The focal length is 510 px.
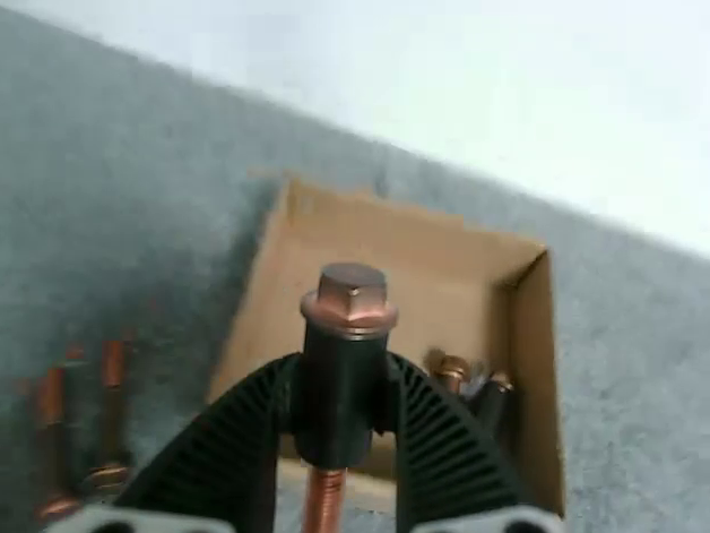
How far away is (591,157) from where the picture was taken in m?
0.36

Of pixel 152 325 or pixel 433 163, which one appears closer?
pixel 152 325

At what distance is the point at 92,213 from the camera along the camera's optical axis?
0.32 metres

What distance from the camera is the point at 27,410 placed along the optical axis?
0.25m

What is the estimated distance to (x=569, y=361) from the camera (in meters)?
0.32

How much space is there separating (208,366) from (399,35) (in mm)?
237

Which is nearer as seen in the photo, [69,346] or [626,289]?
[69,346]

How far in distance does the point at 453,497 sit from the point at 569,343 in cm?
27.6

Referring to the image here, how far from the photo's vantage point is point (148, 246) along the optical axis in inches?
12.36

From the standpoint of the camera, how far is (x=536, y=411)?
26.3 centimetres

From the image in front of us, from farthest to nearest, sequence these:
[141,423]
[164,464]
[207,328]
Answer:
[207,328] > [141,423] > [164,464]

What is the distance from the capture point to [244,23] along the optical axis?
35.6 centimetres

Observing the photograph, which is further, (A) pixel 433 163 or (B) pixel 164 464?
(A) pixel 433 163

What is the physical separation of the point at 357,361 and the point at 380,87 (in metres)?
0.30

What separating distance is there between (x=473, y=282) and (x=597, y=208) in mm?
133

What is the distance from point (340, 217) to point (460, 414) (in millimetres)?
216

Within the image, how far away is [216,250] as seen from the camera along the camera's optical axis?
0.32m

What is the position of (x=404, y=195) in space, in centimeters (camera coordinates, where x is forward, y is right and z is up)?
(38.1, 3.7, 5.3)

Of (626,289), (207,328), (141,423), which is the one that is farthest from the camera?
(626,289)

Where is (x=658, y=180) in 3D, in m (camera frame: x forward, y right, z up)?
(0.359, 0.216, 0.061)

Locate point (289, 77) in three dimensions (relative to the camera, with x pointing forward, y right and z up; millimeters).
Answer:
(380, -48, 139)

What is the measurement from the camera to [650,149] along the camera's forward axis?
34.2cm

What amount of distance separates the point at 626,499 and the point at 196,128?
0.36 m
